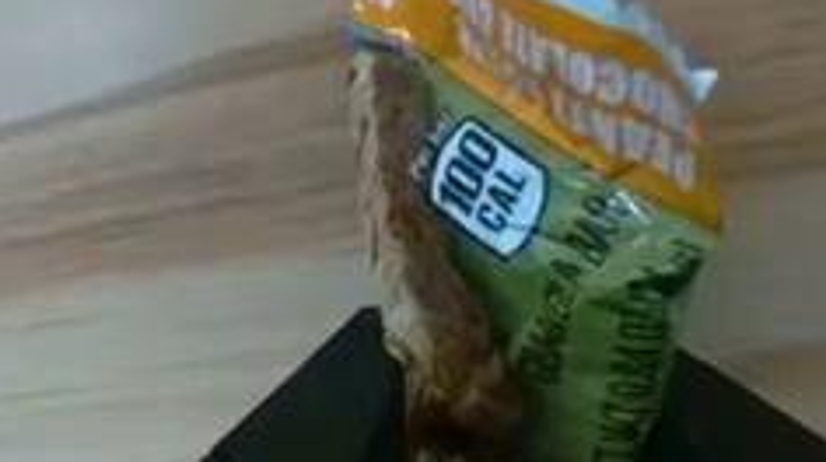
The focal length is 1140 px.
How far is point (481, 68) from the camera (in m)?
0.080
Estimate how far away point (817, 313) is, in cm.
10.5
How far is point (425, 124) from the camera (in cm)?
8.1
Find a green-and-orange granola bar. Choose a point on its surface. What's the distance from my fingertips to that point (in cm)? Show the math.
Where the fingertips would meet: at (496, 360), depth ≈ 11.0 cm
Green-and-orange granola bar: at (530, 309), depth ≈ 8.1 cm
Forward = object depth − fingertip depth = 8.1 − 11.0 = -2.9 cm
Right of the fingertips ≈ 0.0 cm
Down from the fingertips ≈ -0.9 cm
Distance = √(forward² + right² + down²) = √((-2.9)² + 0.0² + (-0.9)²) = 3.0 cm
